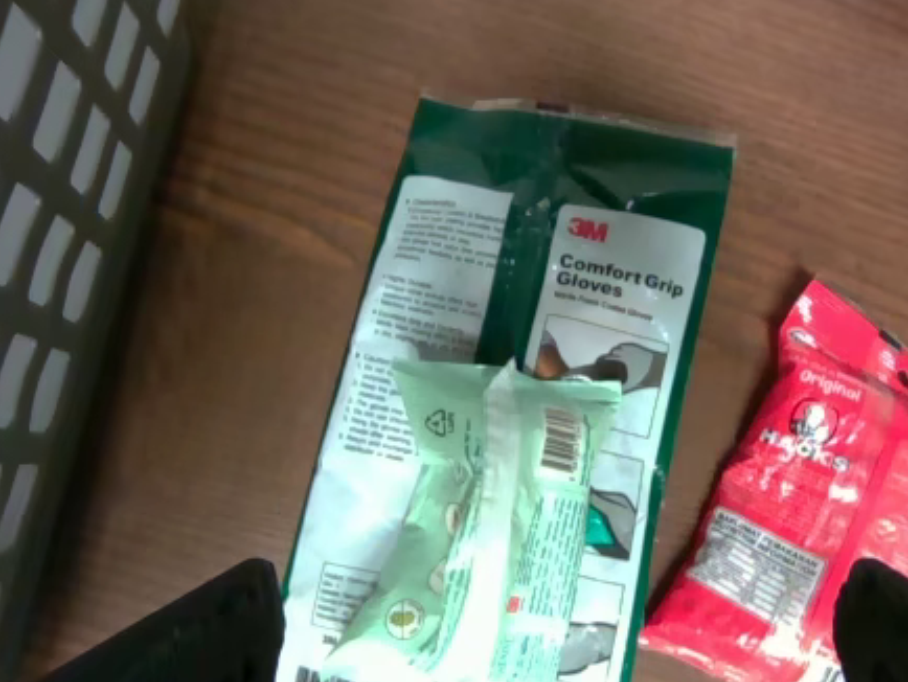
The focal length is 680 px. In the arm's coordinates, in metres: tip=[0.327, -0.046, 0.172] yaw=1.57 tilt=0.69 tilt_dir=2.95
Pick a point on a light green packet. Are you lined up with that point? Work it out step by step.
Light green packet: at (457, 628)
Going straight down, the gripper lands at: (487, 546)
Error right in the picture: about -0.008 m
Error up in the picture: about -0.025 m
Picture right, in the arm's axes = (cos(yaw), sin(yaw)) = (cos(1.57), sin(1.57)) = (0.001, 1.000)
Picture up, in the arm's axes = (-sin(yaw), cos(yaw)) = (-1.000, 0.001)
Move = error right * picture right + error up * picture up = -0.008 * (0.001, 1.000) + (-0.025) * (-1.000, 0.001) = (0.025, -0.008) m
New position = tip + move = (0.327, -0.046) + (0.025, -0.008) = (0.352, -0.054) m
Distance to move = sqrt(0.025^2 + (-0.008)^2) = 0.026 m
Lined up (within 0.02 m)? 0.026 >= 0.02, so no
